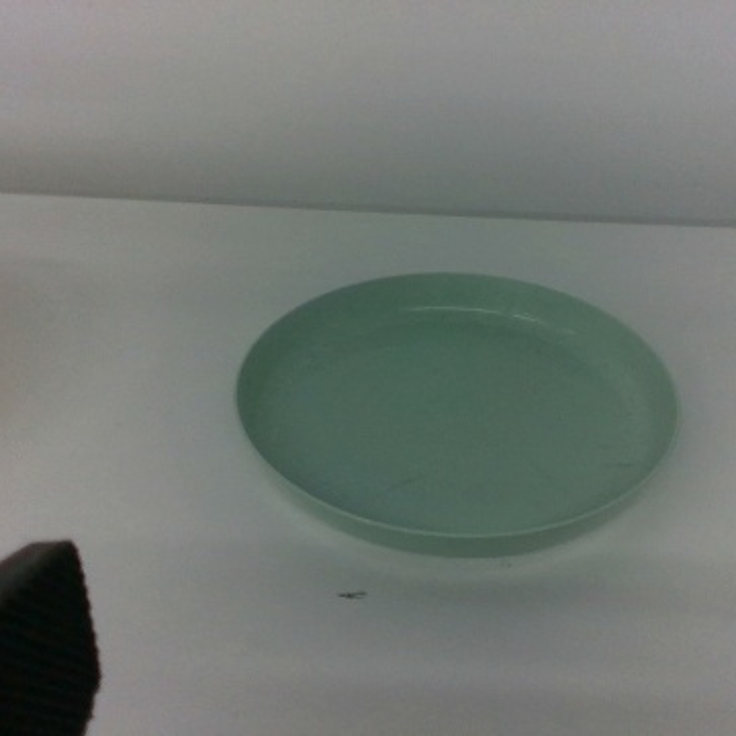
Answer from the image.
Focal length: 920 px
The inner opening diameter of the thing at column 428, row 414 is 6.9 inches.
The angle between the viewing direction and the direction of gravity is 55 degrees.
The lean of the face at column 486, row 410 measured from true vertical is 89 degrees.
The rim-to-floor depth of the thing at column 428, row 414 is 0.6 inches.
